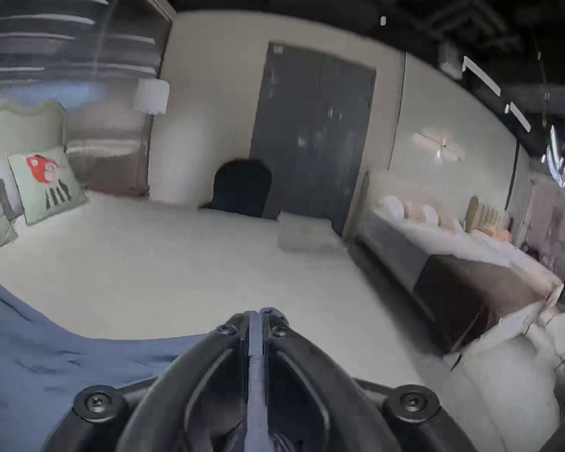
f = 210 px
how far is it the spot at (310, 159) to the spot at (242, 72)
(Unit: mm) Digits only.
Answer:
1389
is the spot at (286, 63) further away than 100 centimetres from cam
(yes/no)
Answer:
Yes
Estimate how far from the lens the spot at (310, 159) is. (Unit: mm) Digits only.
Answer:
2600
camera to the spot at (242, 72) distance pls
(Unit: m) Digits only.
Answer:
2.137
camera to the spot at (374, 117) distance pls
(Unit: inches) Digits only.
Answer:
96.3
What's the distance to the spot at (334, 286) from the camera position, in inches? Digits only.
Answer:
28.0
